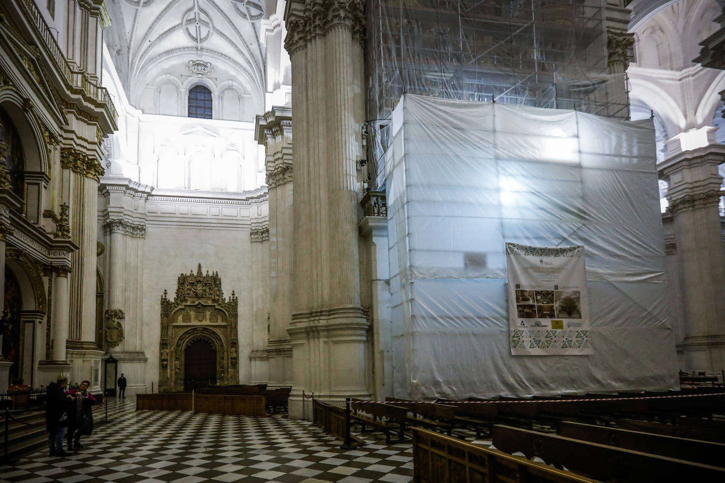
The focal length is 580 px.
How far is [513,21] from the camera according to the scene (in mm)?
15094

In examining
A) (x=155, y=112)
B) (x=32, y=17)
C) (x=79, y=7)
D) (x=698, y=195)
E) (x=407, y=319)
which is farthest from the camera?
(x=155, y=112)

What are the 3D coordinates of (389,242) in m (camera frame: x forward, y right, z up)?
(13.32, 0.62, -0.02)

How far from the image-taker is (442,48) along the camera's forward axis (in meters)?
15.9

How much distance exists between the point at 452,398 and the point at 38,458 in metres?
7.19

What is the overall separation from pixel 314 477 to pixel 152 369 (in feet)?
76.3

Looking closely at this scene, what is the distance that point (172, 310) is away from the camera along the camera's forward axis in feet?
94.5

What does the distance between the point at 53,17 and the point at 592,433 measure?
1958 centimetres

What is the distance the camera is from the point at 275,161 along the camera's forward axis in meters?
22.5

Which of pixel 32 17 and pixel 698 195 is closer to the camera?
pixel 32 17

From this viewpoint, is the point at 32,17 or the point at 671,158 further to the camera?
the point at 671,158

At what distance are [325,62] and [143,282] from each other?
18403 mm

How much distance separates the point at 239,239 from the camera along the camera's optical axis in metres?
30.6

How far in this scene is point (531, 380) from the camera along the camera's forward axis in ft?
39.2

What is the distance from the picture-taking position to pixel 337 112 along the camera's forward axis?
14039 millimetres

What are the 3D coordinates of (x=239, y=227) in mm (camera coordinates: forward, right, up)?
(30750, -6457, 736)

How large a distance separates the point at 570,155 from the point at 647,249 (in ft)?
9.13

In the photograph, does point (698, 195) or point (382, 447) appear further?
point (698, 195)

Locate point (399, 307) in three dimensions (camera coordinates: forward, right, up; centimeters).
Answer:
(1265, 81, -142)

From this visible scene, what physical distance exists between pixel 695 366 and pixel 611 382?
14.4 metres

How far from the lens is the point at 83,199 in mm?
19375

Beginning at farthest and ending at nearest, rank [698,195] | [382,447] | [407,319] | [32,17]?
[698,195] > [32,17] > [407,319] > [382,447]

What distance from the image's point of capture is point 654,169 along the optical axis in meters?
14.0
